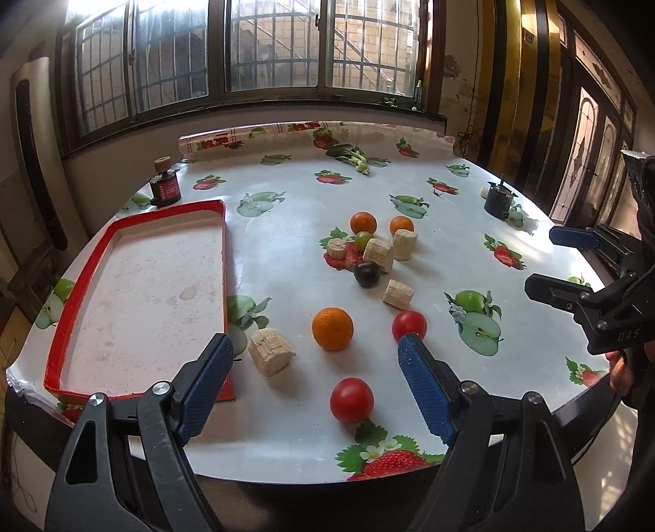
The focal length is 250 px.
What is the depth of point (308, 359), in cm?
20.4
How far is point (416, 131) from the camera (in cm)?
68.7
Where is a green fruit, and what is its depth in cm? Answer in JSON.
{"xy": [469, 300], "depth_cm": 25.5}
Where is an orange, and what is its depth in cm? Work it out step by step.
Location: (333, 327)
Edge pixels: (332, 307), (332, 350)
Apparent size = 350 - 307 = 43 px
True size ≈ 3.6 cm
Distance = focal length * true size / apparent size = 250 * 3.6 / 43 = 20.9 cm
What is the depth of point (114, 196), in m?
1.383
